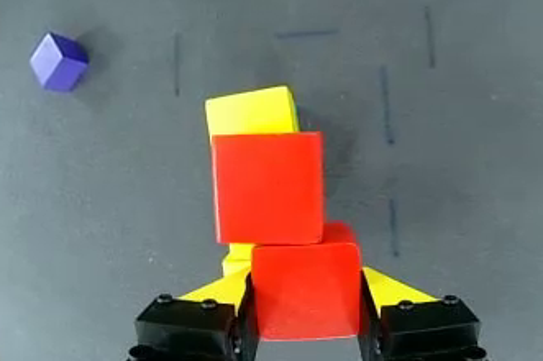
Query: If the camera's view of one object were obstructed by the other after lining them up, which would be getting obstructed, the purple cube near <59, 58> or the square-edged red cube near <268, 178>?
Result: the purple cube
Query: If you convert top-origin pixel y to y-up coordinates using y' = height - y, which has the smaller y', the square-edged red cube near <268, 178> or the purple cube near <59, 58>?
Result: the square-edged red cube
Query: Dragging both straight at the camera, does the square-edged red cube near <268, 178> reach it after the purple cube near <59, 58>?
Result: no
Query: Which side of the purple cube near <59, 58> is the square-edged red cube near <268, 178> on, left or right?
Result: right
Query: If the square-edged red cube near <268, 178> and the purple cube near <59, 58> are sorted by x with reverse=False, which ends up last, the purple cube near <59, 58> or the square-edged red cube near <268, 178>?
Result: the square-edged red cube
